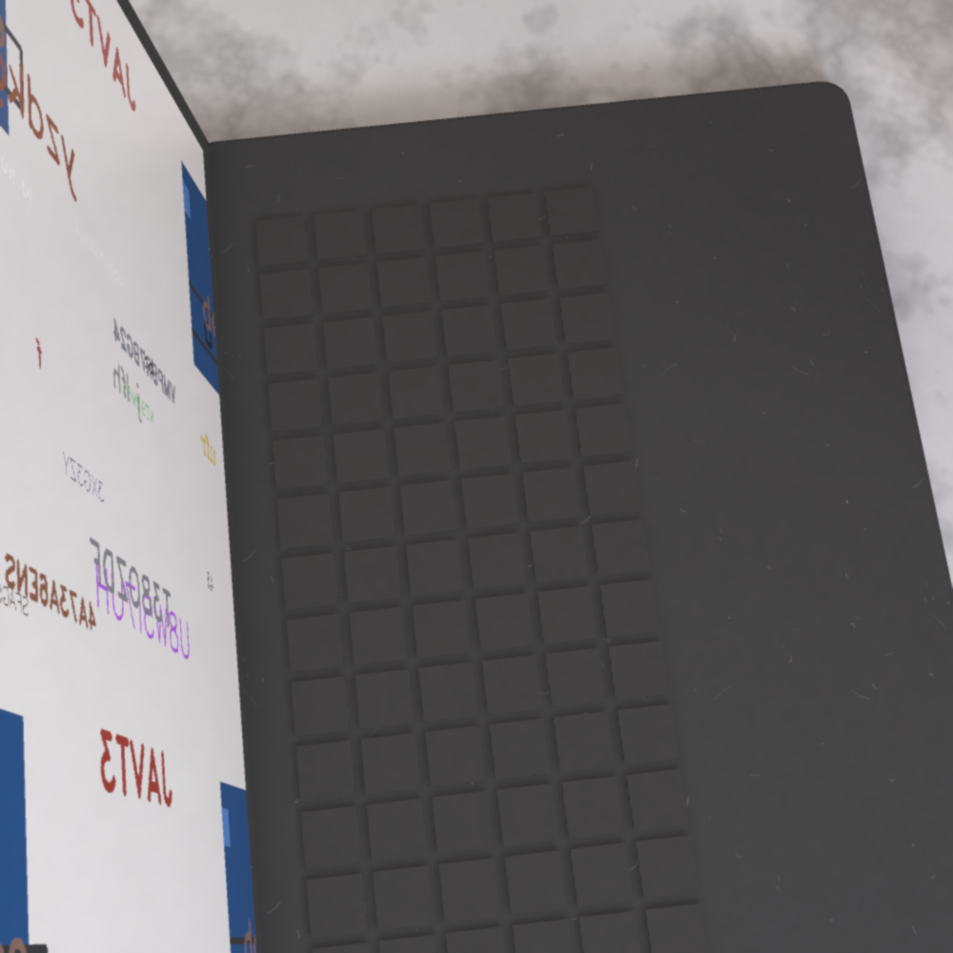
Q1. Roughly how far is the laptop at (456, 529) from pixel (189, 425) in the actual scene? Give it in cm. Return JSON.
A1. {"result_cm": 8.9}

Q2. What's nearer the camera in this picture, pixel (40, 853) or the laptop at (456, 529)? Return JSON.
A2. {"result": "pixel (40, 853)"}

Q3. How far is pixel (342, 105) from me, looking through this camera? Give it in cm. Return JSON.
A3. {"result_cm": 52.1}

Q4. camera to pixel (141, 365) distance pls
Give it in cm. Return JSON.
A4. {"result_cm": 38.7}

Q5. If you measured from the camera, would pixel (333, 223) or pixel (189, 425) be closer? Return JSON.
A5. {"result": "pixel (189, 425)"}

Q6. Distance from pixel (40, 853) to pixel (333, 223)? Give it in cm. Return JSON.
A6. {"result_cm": 26.6}

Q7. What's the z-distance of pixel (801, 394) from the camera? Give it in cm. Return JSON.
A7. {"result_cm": 47.7}

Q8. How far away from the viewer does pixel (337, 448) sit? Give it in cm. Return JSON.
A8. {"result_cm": 47.0}

